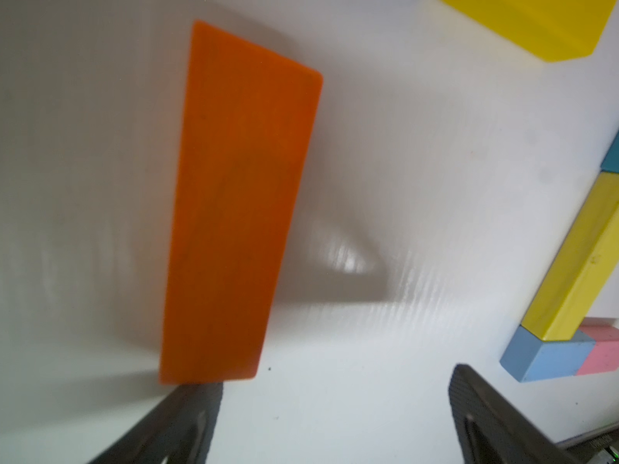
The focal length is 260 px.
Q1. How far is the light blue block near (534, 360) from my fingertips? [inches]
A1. 5.0

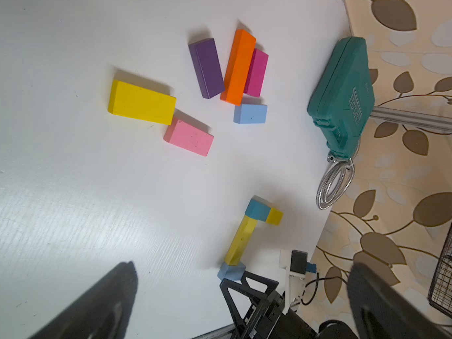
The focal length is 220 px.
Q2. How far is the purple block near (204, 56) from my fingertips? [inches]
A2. 8.8

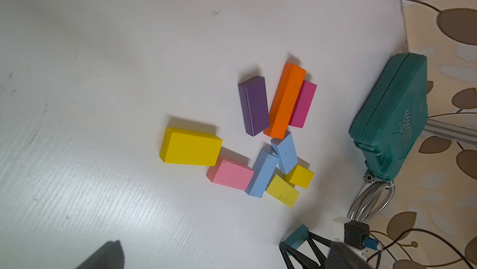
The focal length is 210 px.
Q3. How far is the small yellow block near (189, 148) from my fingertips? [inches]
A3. 4.9

